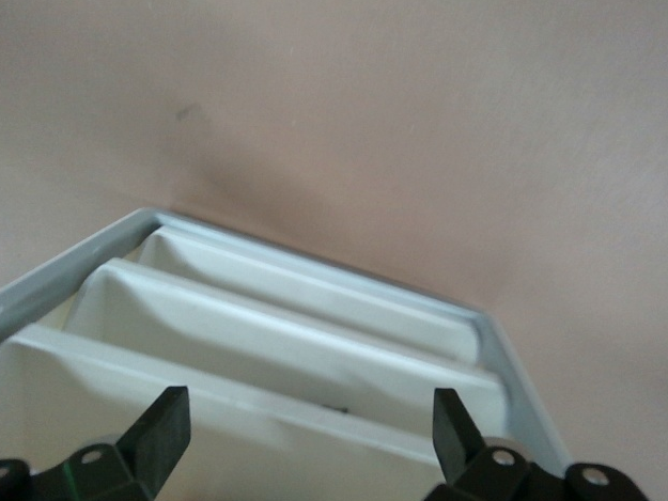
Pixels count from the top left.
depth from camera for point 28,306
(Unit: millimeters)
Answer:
From where the picture was taken, point 28,306 is about 192 millimeters away.
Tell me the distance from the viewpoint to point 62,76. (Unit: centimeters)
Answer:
The distance between the lens and point 62,76 is 29.1 centimeters.
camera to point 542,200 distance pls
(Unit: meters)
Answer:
Point 542,200 sits 0.289 meters from the camera.
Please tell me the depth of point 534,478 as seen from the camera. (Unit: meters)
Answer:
The camera sees point 534,478 at a depth of 0.100 meters.
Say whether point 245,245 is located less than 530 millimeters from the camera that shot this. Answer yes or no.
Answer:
yes
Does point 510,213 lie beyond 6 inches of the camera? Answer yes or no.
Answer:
yes
